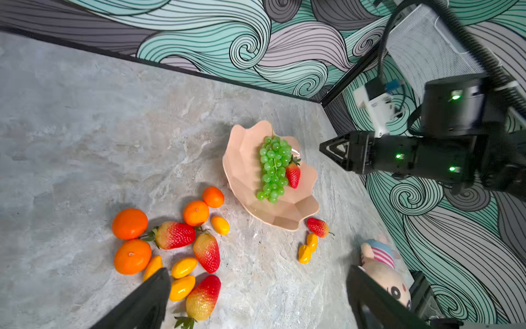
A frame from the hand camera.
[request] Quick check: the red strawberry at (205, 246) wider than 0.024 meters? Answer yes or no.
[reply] Yes.
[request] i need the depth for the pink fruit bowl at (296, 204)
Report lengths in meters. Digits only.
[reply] 0.439
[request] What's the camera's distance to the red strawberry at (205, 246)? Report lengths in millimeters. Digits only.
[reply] 300
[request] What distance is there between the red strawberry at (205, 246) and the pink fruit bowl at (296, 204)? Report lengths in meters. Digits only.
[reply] 0.228
